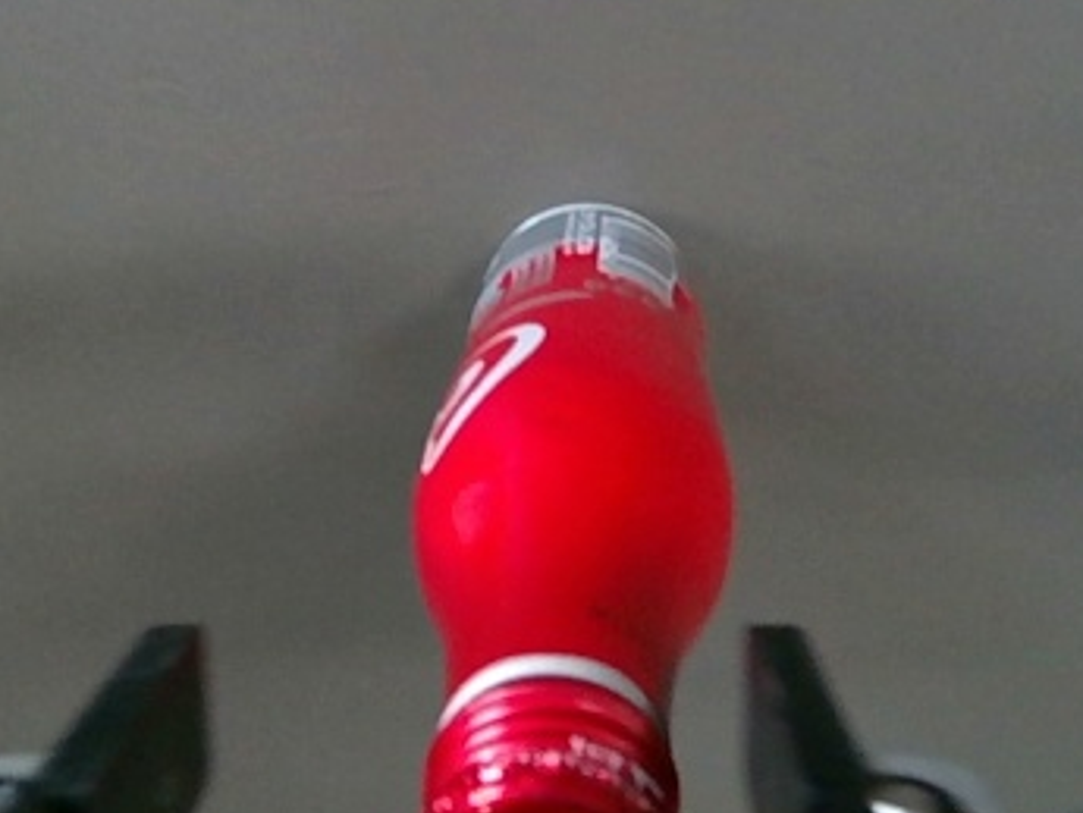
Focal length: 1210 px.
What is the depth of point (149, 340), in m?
0.30
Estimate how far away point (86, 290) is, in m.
0.29
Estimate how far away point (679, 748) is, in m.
0.32
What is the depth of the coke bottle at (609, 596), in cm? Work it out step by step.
Actual span ≈ 4.1 cm
Edge pixels: (425, 596), (720, 596)
Apparent span = 720 - 425 = 295 px
Distance from the camera = focal length · actual span / apparent span = 1210 · 4.1 / 295 = 16.8 cm
